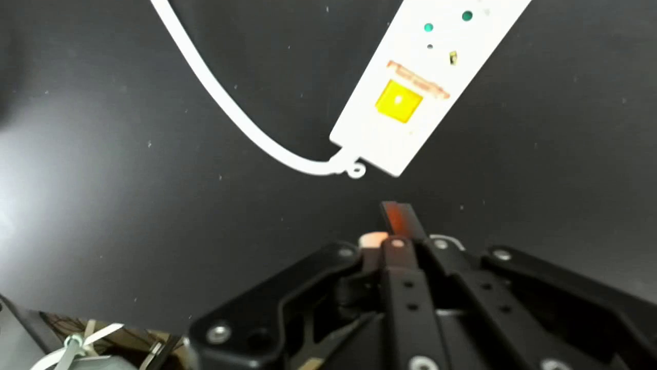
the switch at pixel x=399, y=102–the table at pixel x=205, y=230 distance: 22.5 centimeters
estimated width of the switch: 2.0 centimeters
